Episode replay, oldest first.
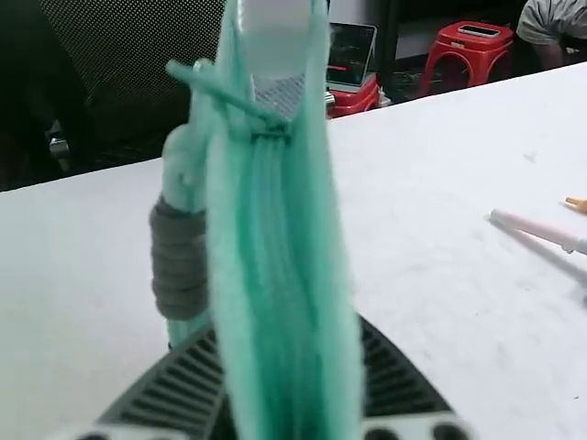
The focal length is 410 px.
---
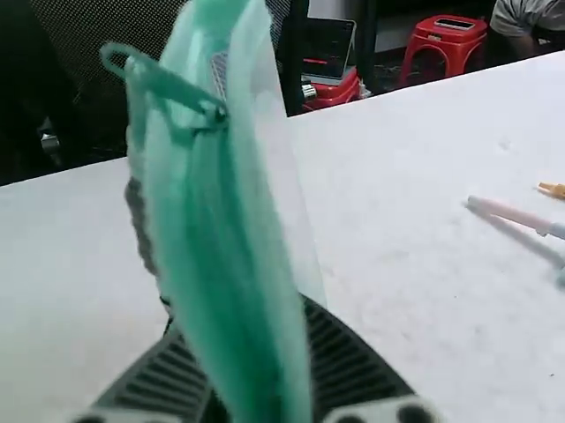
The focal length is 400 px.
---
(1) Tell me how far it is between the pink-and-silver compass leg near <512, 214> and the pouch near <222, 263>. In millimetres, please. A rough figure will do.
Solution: Around 305 mm.
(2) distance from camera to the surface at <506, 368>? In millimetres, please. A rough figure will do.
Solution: Around 237 mm.
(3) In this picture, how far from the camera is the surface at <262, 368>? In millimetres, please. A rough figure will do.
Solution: Around 91 mm.
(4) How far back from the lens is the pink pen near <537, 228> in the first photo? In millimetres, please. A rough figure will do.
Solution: Around 313 mm.
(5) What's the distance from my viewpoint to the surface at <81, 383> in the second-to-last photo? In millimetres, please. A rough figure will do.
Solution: Around 263 mm.
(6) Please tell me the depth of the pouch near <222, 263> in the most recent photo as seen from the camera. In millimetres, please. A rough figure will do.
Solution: Around 91 mm.
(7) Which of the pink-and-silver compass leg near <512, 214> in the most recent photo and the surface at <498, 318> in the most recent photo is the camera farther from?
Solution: The pink-and-silver compass leg near <512, 214> in the most recent photo.
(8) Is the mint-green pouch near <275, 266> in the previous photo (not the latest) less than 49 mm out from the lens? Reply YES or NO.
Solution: NO.
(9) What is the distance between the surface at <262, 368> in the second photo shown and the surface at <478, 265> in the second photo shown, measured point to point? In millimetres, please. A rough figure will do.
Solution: Around 256 mm.
